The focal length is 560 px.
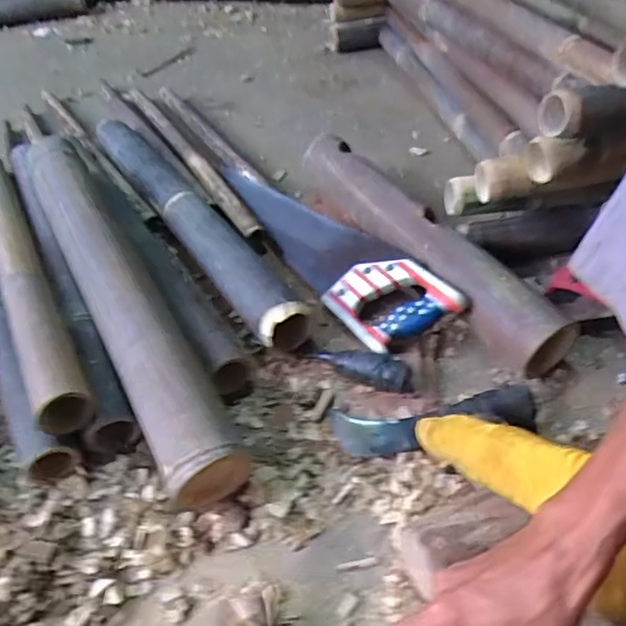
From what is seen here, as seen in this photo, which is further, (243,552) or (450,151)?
(450,151)

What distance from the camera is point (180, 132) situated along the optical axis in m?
1.06

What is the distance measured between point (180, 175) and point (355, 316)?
41.1cm

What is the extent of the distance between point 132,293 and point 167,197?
272 millimetres

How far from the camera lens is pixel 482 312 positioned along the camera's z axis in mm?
610

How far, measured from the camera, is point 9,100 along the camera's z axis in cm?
117.2

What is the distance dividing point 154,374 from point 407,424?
25.7 cm

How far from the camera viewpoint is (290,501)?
0.54 m

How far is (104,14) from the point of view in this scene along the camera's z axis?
174.4 cm

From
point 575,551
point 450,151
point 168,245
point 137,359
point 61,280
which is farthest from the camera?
point 450,151

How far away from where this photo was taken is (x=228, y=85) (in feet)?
4.23

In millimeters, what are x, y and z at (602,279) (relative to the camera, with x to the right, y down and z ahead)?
(224, -26, 438)

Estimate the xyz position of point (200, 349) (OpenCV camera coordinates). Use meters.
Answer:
(-0.118, 0.038, 0.594)

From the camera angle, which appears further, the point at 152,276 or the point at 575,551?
the point at 152,276

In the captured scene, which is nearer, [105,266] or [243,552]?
[243,552]

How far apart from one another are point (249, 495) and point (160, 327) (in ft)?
0.62

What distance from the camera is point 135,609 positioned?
48.1 cm

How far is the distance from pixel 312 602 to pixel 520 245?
0.50 metres

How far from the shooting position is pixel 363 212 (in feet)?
2.51

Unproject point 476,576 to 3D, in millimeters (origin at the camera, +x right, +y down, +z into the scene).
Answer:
(96, 156, 333)

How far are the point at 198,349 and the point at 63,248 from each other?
0.27 metres

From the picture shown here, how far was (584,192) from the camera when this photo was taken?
2.352 feet

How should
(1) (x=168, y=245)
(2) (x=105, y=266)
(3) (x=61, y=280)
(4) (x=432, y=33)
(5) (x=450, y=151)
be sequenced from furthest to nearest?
(4) (x=432, y=33)
(5) (x=450, y=151)
(1) (x=168, y=245)
(3) (x=61, y=280)
(2) (x=105, y=266)
